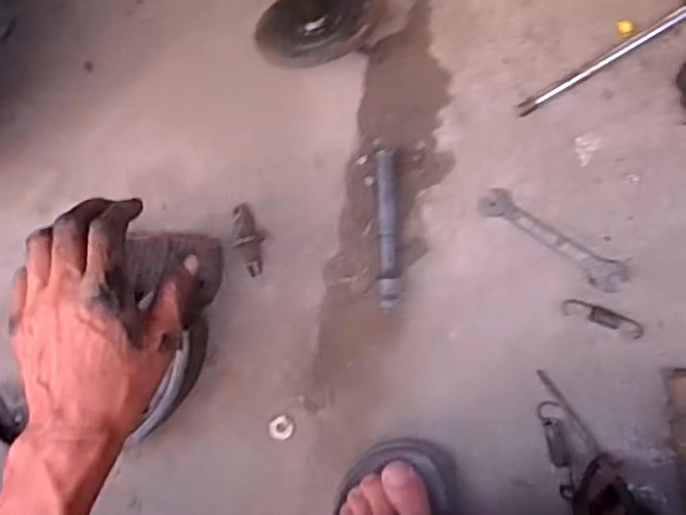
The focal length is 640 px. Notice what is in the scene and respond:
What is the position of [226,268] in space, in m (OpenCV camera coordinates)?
(-0.099, 0.009, 0.562)

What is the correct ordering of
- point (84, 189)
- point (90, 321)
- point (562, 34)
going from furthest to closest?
1. point (84, 189)
2. point (562, 34)
3. point (90, 321)

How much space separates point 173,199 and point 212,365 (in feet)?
0.479

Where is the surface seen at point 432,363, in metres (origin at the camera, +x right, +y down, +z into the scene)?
(0.077, 0.089, 0.545)

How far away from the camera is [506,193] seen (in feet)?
1.722

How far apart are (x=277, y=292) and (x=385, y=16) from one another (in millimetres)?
250

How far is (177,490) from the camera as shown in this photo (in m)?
0.586

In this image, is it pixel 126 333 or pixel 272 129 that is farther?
pixel 272 129

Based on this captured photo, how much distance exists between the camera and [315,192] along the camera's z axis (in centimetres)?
54.8

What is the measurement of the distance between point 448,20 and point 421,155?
11.3 cm

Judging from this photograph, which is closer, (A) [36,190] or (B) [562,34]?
(B) [562,34]

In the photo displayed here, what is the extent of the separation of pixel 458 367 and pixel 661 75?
11.54 inches

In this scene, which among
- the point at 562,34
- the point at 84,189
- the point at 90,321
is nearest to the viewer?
the point at 90,321

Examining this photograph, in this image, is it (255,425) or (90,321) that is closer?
(90,321)

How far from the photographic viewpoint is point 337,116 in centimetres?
53.8

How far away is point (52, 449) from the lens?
0.395 m

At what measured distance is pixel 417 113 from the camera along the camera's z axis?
1.752 feet

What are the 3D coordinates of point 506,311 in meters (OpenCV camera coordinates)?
(0.136, 0.045, 0.528)

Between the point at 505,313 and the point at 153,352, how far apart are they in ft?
0.906

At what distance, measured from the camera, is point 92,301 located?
0.404m

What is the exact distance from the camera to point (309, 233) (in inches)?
21.74

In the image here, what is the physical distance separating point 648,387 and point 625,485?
8.3cm

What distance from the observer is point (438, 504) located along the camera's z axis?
53.3 centimetres
